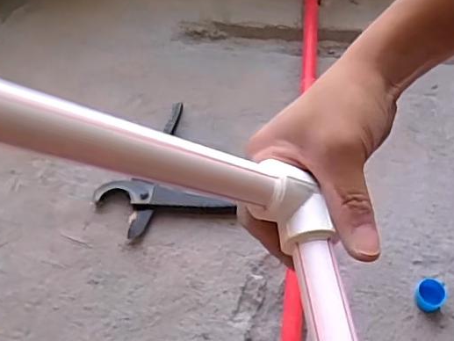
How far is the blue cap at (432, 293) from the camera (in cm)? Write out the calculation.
Endpoints: (430, 277), (430, 313)
True size ≈ 3.8 cm
Size in the image = 313 - 277 = 36 px
Focal length ≈ 510 px
Distance = focal length * true size / size in the image = 510 * 3.8 / 36 = 53.8 cm
